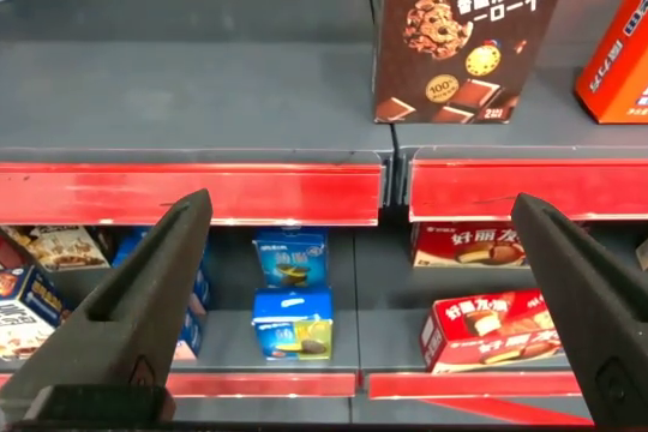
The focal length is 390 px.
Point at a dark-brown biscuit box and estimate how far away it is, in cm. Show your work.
Pixel: (456, 46)
Opposite edges: (376, 61), (534, 61)
Apparent span = 534 − 376 = 158 px
Physical span ≈ 8.7 cm
Depth = focal length × physical span / apparent span = 390 × 8.7 / 158 = 21.5 cm
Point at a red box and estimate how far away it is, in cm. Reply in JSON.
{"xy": [491, 329], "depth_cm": 46.8}
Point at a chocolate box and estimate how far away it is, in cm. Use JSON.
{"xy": [451, 244], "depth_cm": 59.6}
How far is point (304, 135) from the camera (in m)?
0.241
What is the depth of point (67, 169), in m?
0.229
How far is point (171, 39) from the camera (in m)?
0.319
